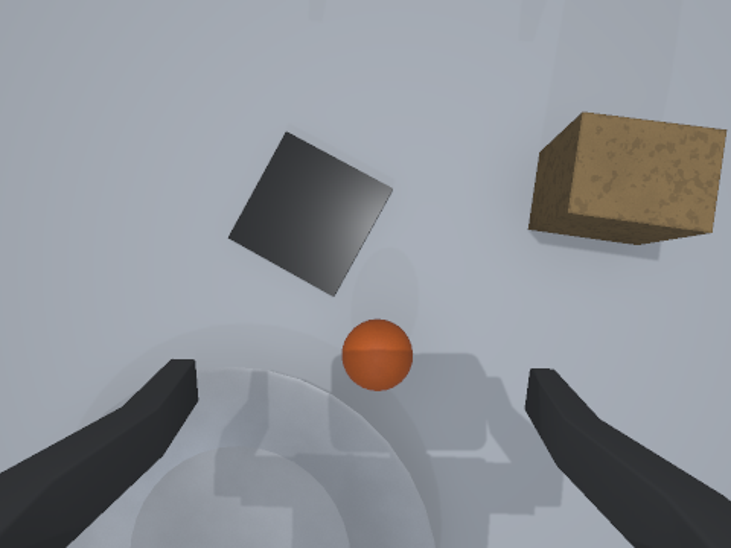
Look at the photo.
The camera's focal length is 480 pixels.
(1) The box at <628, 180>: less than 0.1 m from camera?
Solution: no
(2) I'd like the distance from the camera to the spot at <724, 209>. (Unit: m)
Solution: 0.277 m
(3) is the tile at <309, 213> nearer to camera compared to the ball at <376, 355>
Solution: no
